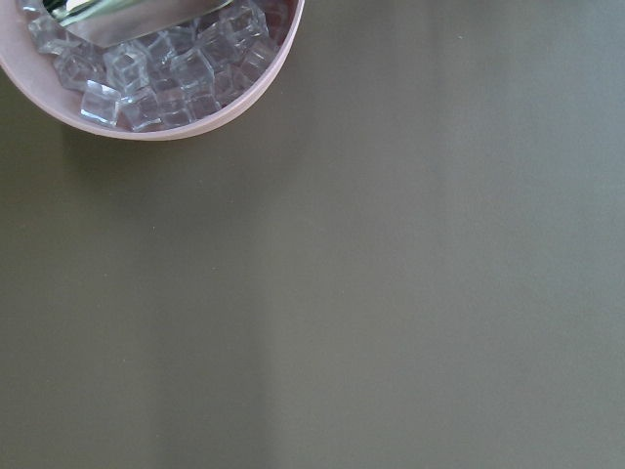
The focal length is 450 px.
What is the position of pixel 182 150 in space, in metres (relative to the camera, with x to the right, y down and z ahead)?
(-0.105, -0.066, 0.361)

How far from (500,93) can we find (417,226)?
12.4cm

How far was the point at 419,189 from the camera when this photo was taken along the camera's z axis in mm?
356

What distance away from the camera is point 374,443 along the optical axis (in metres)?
0.351

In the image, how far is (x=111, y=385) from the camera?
357 millimetres

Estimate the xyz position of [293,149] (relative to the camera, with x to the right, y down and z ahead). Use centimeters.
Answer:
(-1.6, -6.6, 35.9)

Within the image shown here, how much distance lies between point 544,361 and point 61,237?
1.290 feet

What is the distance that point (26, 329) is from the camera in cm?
35.9

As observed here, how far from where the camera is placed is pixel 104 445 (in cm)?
35.5

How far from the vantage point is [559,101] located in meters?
0.356

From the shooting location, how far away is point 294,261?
14.04 inches

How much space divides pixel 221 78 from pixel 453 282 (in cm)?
22.9

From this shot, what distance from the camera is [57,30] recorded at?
299 mm

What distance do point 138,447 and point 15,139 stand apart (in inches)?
10.45

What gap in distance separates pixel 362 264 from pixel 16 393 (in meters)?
0.294

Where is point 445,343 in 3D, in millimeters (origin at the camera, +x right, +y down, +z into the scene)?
(103, 86, 352)

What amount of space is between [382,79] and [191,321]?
24.4 cm

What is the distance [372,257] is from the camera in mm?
355
